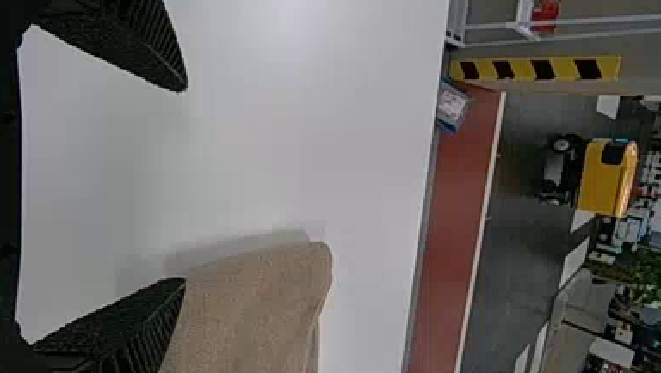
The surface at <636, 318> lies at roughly 8.02 m from the camera.
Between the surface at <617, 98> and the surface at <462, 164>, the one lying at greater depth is the surface at <617, 98>.
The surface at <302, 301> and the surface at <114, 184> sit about 0.21 m from each other.
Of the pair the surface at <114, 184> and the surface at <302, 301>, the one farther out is the surface at <302, 301>.
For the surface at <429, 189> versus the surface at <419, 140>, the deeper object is the surface at <429, 189>.
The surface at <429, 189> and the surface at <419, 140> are 1.78 m apart.
